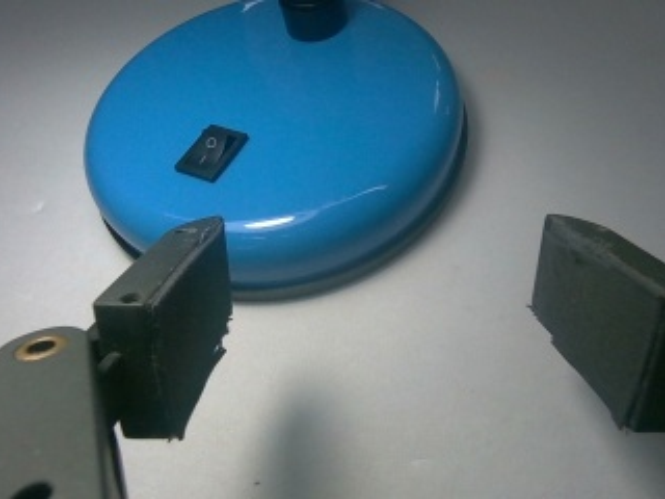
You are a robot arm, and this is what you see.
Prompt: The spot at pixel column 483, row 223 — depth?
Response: 14.8 centimeters.

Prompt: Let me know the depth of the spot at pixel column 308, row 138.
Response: 14.5 centimeters.

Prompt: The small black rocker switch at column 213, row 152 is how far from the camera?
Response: 14.4 centimeters.

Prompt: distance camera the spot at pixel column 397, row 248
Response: 14.4 centimeters.

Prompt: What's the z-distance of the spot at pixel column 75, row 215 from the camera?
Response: 17.2 centimeters.

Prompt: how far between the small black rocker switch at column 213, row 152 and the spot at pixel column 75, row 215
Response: 6.7 centimeters.

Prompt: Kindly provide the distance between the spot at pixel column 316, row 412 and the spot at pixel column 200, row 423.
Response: 3.2 centimeters.

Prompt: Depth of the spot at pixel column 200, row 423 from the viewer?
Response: 12.5 centimeters.

